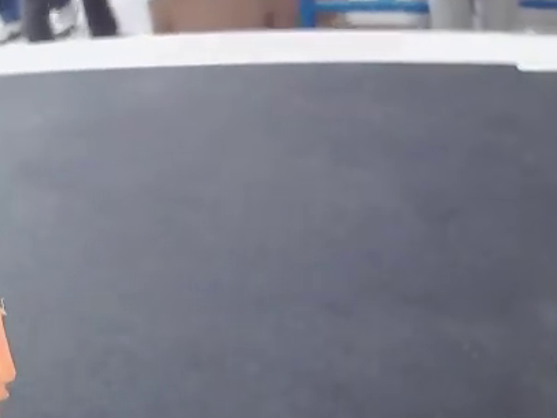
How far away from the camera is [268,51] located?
1.001 meters

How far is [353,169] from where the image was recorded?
0.692m

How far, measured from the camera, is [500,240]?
1.888 ft

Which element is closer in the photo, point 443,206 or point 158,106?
point 443,206

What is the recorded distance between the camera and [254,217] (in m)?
0.628

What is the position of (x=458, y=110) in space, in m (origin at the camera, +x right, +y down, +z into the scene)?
(0.196, -0.107, 0.799)

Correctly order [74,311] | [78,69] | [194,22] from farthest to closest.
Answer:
[194,22], [78,69], [74,311]

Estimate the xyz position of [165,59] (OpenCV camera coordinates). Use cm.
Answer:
(-15.2, -20.1, 99.6)

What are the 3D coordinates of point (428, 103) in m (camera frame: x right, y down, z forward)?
(0.166, -0.116, 0.817)

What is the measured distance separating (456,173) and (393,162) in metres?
0.061

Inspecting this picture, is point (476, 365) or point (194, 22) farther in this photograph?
point (194, 22)

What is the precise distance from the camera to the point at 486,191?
25.37 inches

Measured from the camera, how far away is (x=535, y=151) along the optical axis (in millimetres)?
703

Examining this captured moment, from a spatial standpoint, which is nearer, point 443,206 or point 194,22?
point 443,206

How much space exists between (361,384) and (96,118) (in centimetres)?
50.7

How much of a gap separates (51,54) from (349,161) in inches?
22.53

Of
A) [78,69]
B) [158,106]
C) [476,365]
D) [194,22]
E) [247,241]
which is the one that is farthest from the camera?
[194,22]

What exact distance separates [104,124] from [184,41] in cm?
29.2

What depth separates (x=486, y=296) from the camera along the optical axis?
0.516 meters

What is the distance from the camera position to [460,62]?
0.930m

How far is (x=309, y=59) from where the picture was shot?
0.968 metres

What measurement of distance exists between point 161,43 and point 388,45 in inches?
12.79

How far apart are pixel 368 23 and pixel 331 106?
102.59 inches
